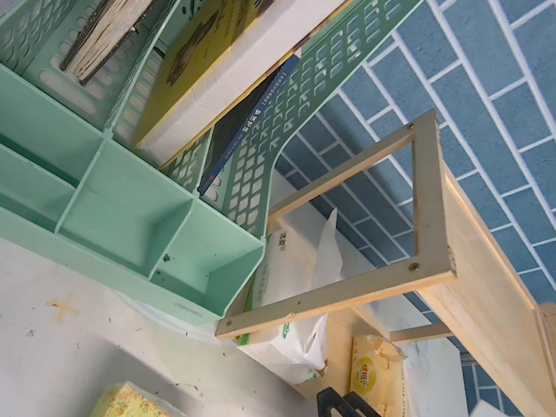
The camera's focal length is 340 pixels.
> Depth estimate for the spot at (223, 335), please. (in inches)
13.2in
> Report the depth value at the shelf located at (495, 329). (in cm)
29.9cm
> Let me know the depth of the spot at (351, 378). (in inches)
17.5in
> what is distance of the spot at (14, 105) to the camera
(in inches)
8.6in
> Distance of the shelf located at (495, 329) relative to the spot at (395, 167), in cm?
30.0cm
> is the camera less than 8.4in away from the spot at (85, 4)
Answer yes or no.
no
